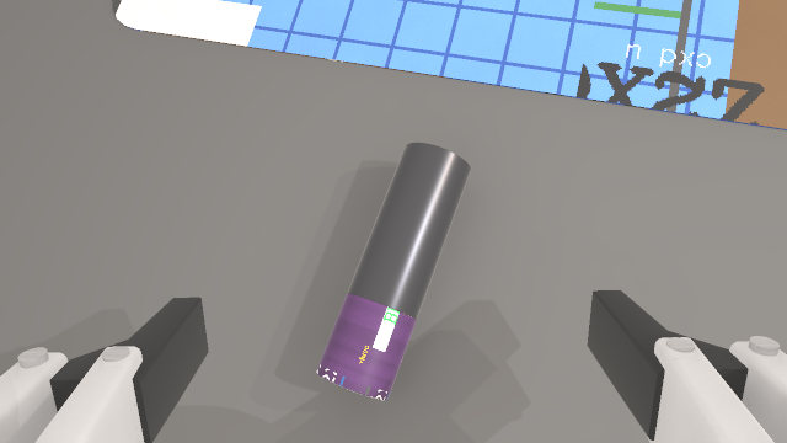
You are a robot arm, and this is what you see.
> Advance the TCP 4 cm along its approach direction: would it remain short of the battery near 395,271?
Nope
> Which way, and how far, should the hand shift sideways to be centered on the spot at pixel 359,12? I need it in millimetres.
left 13
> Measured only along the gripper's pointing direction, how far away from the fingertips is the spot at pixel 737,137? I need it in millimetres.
46
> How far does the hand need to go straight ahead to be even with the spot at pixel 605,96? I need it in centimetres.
5.8
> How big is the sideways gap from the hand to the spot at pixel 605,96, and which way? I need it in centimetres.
right 6.6
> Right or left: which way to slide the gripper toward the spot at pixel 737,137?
right
